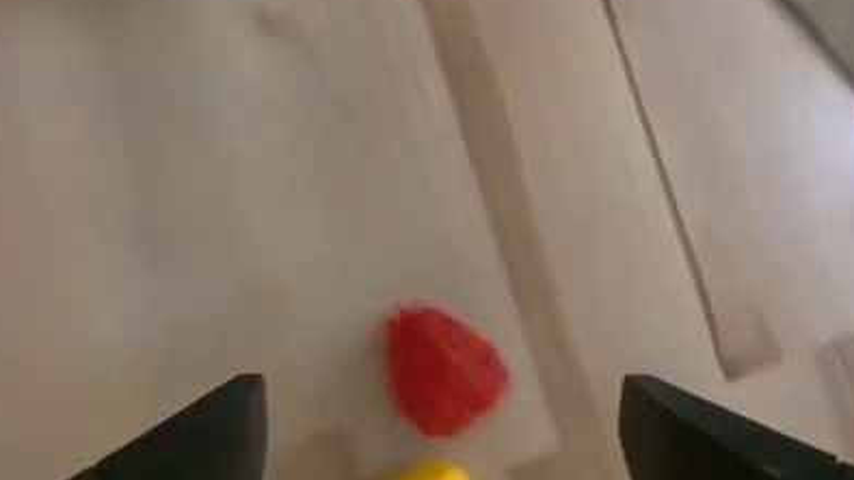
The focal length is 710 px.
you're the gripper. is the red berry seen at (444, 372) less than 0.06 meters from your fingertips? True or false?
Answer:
True
